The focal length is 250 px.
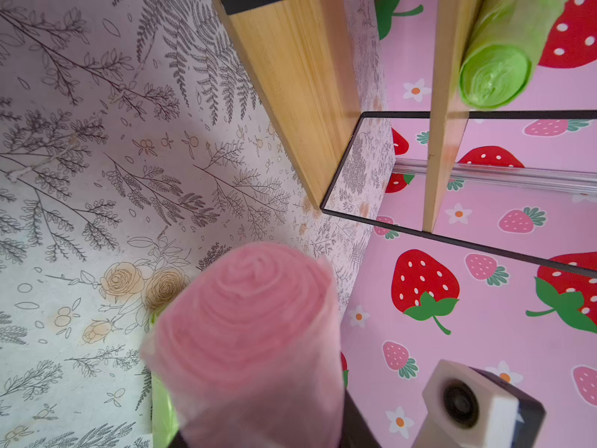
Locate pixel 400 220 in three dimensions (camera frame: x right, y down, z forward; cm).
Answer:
(30.4, -0.8, 78.3)

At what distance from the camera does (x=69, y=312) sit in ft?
0.514

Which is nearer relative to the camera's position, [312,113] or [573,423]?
[312,113]

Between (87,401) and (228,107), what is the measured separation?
257mm

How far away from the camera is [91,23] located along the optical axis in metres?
0.141

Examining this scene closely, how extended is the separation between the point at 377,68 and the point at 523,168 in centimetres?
47.0

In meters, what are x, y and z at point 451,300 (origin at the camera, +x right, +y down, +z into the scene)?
(0.385, 0.183, 0.664)

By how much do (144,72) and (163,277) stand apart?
0.150 m

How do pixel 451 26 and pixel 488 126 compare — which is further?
pixel 488 126

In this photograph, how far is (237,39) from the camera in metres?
0.219

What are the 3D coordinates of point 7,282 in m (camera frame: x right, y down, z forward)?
(-0.167, 0.031, 0.128)

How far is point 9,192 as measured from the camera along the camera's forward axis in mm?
123

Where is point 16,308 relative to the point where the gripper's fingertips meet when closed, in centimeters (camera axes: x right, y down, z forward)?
(-16.0, -0.7, 4.0)

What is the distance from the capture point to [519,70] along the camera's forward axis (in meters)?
0.177

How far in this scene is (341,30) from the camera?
14.01 inches

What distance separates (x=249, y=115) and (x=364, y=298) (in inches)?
24.69

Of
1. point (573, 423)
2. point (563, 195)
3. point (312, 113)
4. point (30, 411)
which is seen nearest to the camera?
point (30, 411)

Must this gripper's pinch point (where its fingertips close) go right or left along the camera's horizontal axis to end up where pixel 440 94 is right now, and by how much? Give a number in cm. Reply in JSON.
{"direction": "right", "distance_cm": 10.3}

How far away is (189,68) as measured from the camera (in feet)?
0.641

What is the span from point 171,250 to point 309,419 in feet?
0.616

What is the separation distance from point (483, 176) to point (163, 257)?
817mm

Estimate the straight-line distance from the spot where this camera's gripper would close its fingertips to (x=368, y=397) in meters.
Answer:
0.707

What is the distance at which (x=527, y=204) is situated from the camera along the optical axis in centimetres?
67.5

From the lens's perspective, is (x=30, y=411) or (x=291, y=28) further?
(x=291, y=28)

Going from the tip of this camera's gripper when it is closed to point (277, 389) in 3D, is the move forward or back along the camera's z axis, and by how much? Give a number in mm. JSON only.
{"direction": "back", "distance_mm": 25}

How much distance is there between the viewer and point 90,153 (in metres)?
0.151

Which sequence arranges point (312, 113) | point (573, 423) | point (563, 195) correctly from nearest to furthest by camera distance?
point (312, 113) → point (573, 423) → point (563, 195)
